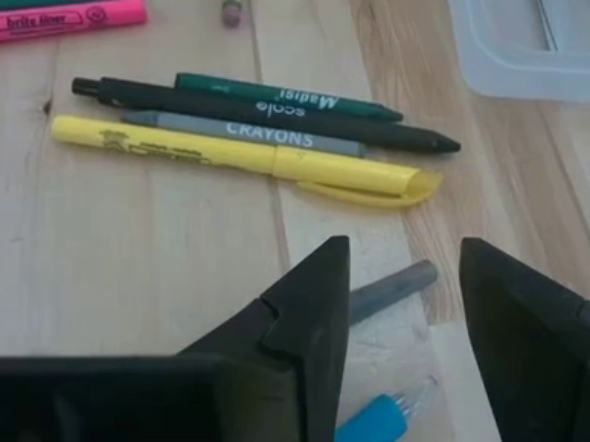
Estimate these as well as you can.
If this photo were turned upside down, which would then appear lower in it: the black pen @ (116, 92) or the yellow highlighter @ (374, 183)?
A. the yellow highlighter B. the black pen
B
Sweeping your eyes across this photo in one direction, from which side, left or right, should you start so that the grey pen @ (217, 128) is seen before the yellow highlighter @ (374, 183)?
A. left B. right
A
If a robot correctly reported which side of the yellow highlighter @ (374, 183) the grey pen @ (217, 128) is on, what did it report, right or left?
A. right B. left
B
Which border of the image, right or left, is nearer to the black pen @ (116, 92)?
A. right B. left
B
